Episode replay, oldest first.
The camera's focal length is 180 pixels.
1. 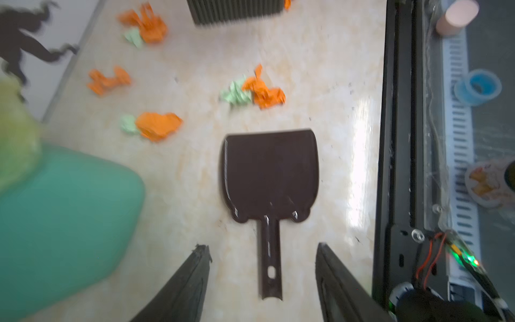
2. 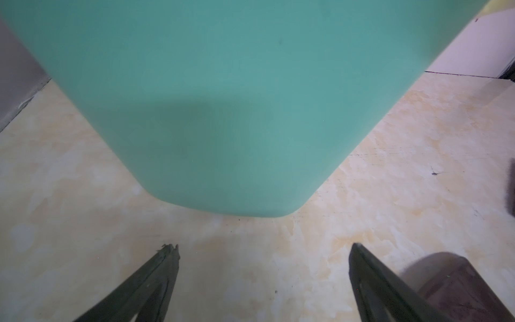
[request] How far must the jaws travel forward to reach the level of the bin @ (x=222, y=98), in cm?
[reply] around 1.1 cm
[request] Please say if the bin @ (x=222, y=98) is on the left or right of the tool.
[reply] left
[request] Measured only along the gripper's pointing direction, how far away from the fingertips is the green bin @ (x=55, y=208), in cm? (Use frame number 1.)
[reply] around 8.2 cm
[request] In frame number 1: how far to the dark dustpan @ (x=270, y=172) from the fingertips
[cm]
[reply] around 22.0 cm
